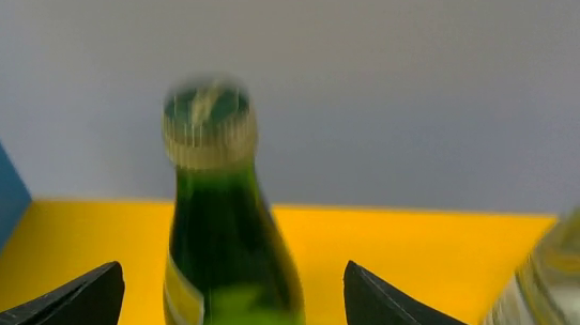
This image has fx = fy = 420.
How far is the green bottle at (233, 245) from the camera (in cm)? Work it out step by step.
Physical span ≈ 4.2 cm
Edge pixels: (168, 252), (283, 240)
Span in pixels = sqrt((283 - 168)^2 + (252 - 240)^2) = 116 px
Depth = focal length * physical span / span in pixels = 420 * 4.2 / 116 = 15.2 cm
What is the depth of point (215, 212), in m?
0.127
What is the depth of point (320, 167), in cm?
45.0
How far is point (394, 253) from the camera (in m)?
0.302
